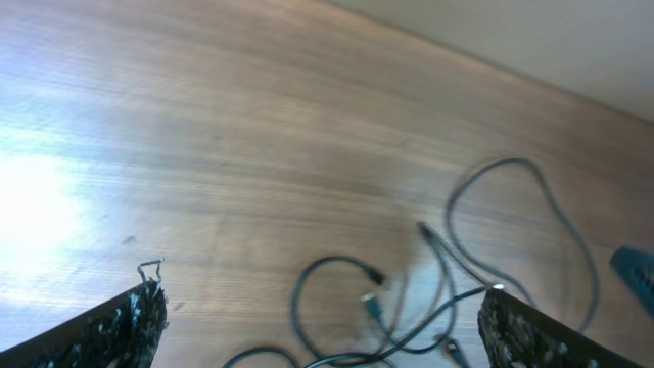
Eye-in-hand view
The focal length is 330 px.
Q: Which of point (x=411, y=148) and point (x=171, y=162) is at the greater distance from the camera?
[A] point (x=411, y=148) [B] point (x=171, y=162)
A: A
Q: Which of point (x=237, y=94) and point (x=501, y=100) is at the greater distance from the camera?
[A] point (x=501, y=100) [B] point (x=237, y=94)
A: A
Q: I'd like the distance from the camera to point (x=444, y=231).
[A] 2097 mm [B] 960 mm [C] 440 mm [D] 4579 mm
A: C
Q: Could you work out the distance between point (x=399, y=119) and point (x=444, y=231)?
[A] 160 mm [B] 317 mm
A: A
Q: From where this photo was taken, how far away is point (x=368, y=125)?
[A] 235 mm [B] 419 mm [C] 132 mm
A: B
